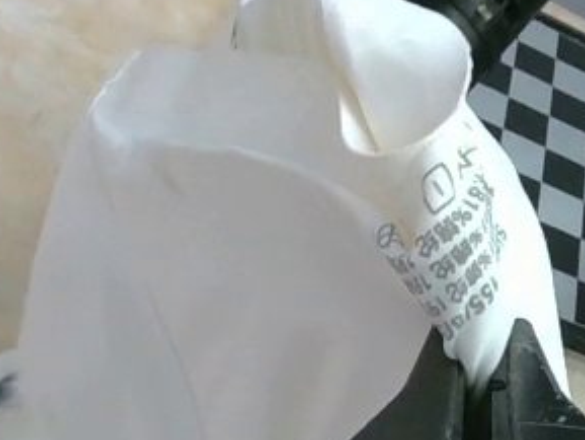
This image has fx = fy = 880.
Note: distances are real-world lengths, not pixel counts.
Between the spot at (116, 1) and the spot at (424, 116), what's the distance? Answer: 52.0 centimeters
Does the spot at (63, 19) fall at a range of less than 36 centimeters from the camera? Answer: no
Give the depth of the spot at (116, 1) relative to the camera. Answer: 62.0 centimeters
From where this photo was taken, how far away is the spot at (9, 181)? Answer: 51.9 centimeters
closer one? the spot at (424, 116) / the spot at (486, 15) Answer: the spot at (424, 116)
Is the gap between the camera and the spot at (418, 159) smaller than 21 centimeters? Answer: yes
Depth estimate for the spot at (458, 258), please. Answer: 12.5 centimeters
